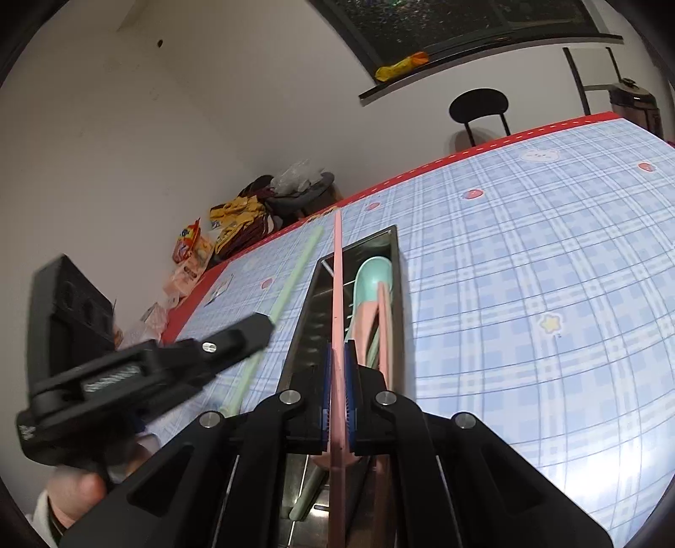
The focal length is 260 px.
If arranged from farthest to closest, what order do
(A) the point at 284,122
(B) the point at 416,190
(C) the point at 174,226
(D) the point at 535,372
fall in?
(A) the point at 284,122 > (C) the point at 174,226 > (B) the point at 416,190 > (D) the point at 535,372

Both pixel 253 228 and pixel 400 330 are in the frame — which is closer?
pixel 400 330

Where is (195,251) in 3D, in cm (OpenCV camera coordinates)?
(-52.5, -11.1, 86.5)

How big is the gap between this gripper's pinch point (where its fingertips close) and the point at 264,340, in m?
0.043

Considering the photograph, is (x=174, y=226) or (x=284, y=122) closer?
(x=174, y=226)

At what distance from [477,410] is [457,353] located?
1.80 inches

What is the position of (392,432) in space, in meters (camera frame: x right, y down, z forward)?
(0.017, 0.045, 0.066)

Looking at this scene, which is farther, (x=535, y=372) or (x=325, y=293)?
(x=325, y=293)

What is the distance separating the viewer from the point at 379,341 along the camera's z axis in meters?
0.188

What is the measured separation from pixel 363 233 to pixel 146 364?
1.087ft

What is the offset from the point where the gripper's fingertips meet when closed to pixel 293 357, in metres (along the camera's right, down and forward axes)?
(-0.033, 0.023, 0.063)

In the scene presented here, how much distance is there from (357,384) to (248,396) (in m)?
0.210

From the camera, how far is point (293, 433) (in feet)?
0.220

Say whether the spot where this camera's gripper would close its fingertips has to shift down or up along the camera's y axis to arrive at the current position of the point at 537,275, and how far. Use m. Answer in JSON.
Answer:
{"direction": "up", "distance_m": 0.041}

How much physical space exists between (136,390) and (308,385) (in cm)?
7.1

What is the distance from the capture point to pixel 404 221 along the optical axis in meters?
0.328

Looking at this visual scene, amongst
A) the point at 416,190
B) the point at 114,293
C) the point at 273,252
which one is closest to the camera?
the point at 416,190

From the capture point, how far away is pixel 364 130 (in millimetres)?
1048

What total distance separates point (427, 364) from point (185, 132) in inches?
57.59

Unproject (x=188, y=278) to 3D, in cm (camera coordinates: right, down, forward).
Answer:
(-52.8, -1.0, 82.8)

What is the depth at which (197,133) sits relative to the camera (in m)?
1.084

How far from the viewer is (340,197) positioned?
1245 mm

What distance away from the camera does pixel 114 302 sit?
658mm

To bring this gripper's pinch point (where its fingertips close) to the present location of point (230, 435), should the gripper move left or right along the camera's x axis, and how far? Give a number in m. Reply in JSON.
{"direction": "left", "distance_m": 0.033}

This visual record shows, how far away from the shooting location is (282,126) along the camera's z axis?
3.679ft

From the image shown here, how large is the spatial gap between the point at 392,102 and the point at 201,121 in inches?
40.25

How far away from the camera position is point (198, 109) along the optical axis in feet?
3.595
